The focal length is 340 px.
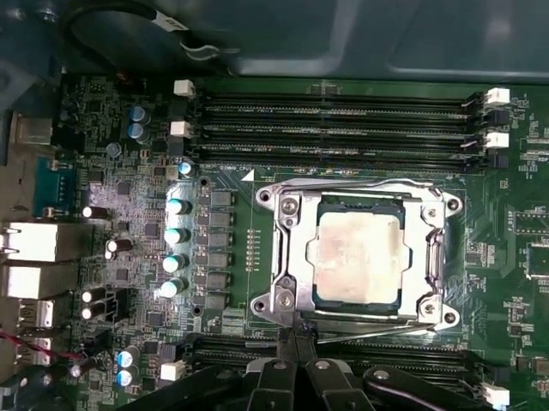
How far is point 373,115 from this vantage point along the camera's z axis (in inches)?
6.81

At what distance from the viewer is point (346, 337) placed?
0.17m

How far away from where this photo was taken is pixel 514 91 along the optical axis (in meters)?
0.17

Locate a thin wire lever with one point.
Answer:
(380, 333)

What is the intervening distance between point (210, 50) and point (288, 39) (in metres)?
0.04

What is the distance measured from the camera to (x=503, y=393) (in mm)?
147

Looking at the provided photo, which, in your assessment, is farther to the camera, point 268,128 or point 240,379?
point 268,128

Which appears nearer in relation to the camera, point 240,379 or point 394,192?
point 240,379

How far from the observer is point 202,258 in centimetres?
17.5

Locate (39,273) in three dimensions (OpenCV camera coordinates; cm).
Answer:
(-10.6, 2.9, 15.2)

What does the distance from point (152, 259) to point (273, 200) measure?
7.0 cm

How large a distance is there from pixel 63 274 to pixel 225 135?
106 millimetres

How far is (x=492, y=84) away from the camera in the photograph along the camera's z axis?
0.17 metres

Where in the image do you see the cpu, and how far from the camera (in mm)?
(358, 256), 165 mm

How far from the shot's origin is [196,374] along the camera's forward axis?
107 mm

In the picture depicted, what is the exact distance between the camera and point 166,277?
0.18 m

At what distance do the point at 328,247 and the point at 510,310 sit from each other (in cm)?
9.7

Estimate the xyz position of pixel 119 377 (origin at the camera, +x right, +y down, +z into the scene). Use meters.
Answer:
(-0.076, 0.083, 0.167)

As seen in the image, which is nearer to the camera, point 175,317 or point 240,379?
point 240,379
